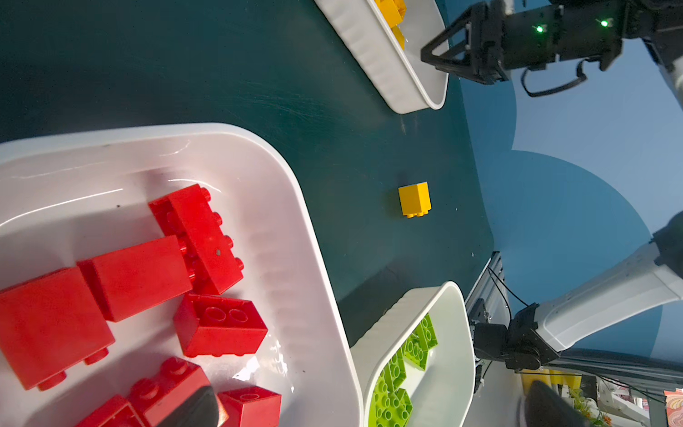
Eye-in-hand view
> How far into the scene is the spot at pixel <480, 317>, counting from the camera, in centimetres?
60.8 centimetres.
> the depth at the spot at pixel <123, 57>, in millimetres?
203 millimetres.
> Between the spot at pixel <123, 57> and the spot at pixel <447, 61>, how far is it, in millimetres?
329 millimetres.
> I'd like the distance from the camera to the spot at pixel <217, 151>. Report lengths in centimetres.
19.4 centimetres.
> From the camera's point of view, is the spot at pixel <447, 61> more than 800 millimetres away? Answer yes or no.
No.
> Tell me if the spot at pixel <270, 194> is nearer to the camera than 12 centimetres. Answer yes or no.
No.
